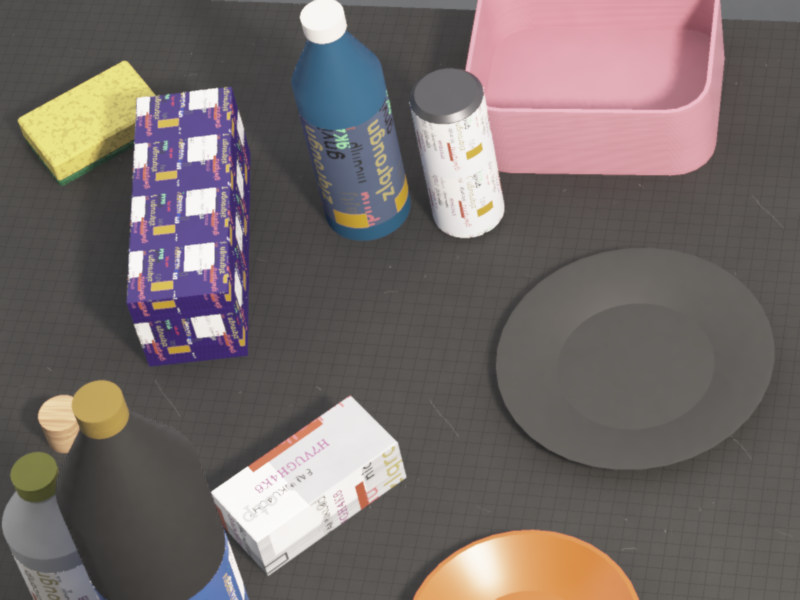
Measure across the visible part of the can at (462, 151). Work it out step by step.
Actual span ≈ 5.2 cm
Opposite edges: (422, 159), (493, 146)
Span in pixels = √((493 - 422)² + (159 - 146)²) = 72 px
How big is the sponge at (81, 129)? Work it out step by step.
Actual span ≈ 10.1 cm
Opposite edges: (36, 154), (150, 91)
Span in pixels = √((150 - 36)² + (154 - 91)²) = 130 px
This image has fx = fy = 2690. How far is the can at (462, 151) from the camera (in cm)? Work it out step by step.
Depth = focal length · actual span / span in pixels = 2690 · 5.2 / 72 = 194.3 cm
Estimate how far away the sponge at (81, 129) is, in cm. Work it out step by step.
Depth = focal length · actual span / span in pixels = 2690 · 10.1 / 130 = 209.0 cm
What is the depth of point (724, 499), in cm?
181.1
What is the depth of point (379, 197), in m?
1.968
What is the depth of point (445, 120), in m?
1.884
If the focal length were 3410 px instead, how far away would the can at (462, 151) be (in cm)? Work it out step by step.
Depth = focal length · actual span / span in pixels = 3410 · 5.2 / 72 = 246.3 cm
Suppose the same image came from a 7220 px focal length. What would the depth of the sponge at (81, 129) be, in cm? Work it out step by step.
Depth = focal length · actual span / span in pixels = 7220 · 10.1 / 130 = 560.9 cm
